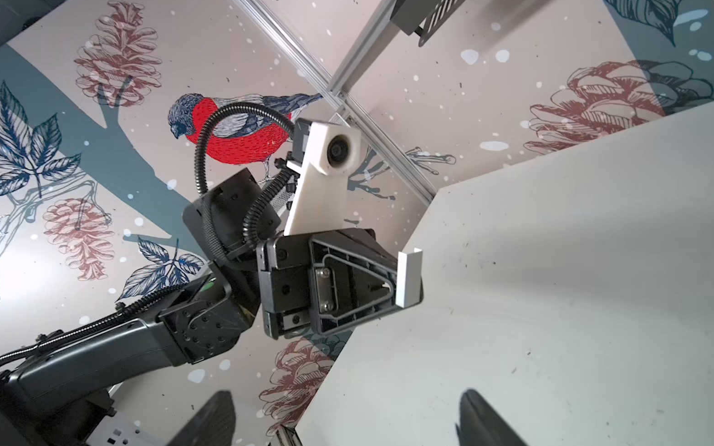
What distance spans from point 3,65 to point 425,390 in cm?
98.5

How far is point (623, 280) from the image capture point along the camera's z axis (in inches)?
14.44

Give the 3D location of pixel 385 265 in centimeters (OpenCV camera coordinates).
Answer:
(1.6, 2.3, 17.4)

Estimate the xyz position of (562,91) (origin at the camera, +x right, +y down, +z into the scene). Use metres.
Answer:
(0.366, -0.220, 0.567)

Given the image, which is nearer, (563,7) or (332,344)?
(563,7)

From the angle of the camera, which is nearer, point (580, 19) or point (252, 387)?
point (580, 19)

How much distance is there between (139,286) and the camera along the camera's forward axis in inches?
25.47

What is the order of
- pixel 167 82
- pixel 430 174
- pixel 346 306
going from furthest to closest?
1. pixel 430 174
2. pixel 167 82
3. pixel 346 306

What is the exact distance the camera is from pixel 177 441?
7.0cm

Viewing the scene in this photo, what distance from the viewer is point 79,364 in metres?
0.278

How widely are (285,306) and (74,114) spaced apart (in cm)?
74.8

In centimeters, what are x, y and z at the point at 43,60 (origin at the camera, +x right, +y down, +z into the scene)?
(-65.6, -31.8, 62.1)

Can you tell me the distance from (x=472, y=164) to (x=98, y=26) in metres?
0.928

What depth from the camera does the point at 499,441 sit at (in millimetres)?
72

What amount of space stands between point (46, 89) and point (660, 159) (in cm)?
109.1

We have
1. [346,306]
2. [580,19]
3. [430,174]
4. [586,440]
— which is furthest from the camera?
[430,174]

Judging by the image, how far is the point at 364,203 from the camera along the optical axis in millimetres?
903

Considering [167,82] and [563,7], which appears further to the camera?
[167,82]

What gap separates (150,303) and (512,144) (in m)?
0.723

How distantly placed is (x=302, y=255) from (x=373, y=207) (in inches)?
28.12

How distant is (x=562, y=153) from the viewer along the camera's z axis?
0.604 m

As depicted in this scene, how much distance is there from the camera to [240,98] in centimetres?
78.2

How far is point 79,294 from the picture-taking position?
60.2 cm
